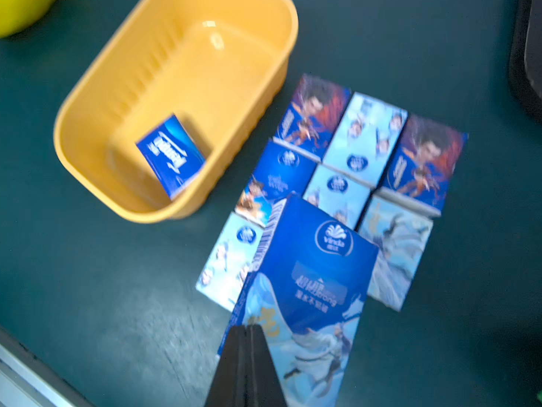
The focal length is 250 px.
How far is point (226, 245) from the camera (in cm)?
23.4
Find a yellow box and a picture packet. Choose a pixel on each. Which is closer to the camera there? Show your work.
Yellow box: pixel (193, 58), depth ≈ 31.9 cm
Picture packet: pixel (174, 157), depth ≈ 26.1 cm
Comparison: 26.1 < 31.9
Closer: picture packet
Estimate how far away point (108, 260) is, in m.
0.28
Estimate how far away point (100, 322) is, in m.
0.27
